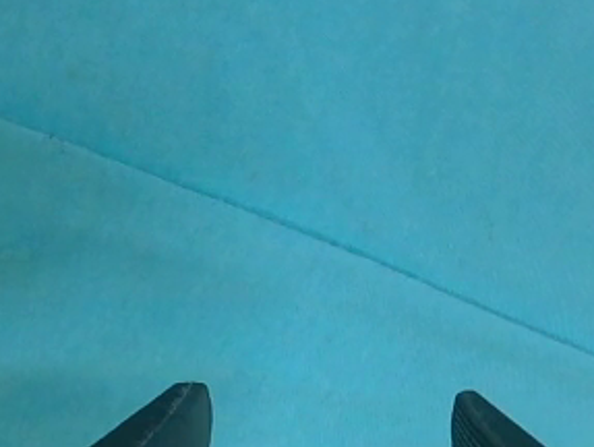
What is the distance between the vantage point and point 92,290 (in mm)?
187

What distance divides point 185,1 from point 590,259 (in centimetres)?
14.8

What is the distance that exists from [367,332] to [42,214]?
9.3cm

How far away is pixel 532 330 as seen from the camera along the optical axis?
9.84 inches

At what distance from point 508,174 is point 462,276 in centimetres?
3.1

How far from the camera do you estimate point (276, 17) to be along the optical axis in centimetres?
18.6

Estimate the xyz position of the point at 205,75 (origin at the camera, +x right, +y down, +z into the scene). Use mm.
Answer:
(-20, -32, 183)

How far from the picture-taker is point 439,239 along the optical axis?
0.733 ft

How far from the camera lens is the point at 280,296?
0.682 feet

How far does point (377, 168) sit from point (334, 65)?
0.096 feet

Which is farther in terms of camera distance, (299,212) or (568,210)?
(568,210)

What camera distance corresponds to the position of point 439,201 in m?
0.22

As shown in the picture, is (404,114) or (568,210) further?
(568,210)

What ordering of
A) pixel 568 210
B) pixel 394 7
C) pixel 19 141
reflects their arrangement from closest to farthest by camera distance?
1. pixel 19 141
2. pixel 394 7
3. pixel 568 210

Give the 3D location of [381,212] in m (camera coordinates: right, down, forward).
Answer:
(0.022, -0.003, 0.213)

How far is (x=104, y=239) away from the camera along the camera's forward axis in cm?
18.4

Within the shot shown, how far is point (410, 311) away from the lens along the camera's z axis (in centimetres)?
22.7

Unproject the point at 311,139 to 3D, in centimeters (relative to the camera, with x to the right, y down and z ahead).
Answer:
(0.4, -2.0, 19.8)

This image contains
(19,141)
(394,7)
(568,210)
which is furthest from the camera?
(568,210)

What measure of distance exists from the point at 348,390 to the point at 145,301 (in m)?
0.07

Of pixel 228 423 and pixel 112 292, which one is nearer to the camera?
pixel 112 292

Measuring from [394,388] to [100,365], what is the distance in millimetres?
87

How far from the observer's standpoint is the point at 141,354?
197 millimetres
